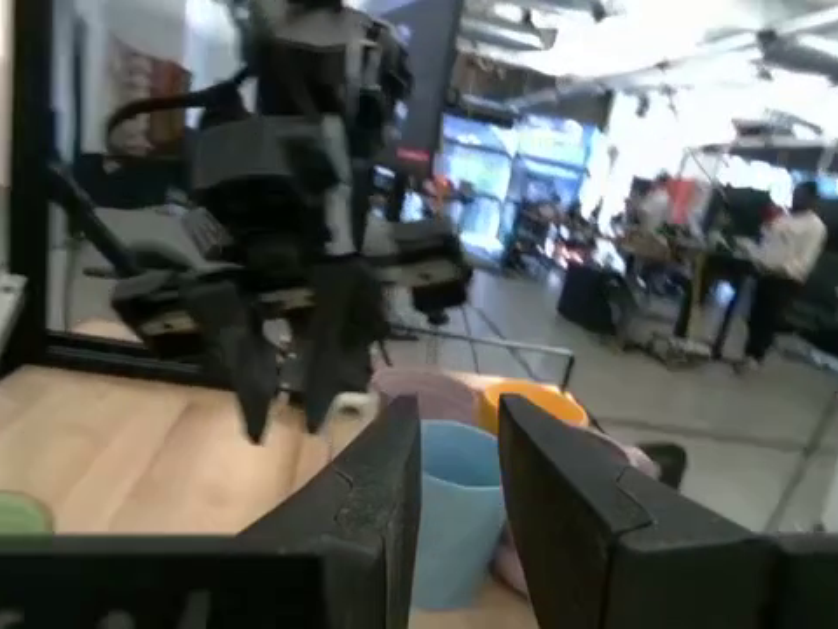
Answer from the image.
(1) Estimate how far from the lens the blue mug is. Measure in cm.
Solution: 33.8
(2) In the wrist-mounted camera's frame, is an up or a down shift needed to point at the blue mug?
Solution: down
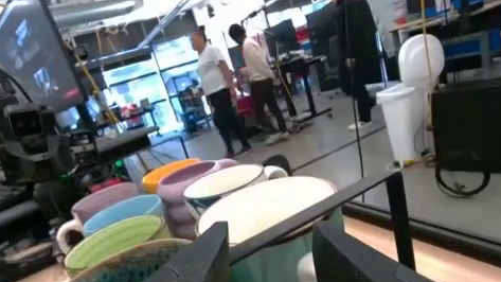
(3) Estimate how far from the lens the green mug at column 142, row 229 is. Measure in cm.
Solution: 32.4
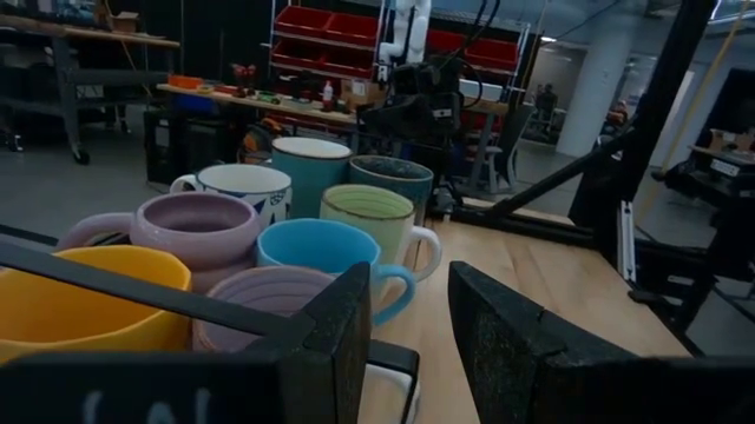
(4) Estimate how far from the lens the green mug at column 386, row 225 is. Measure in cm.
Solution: 32.4
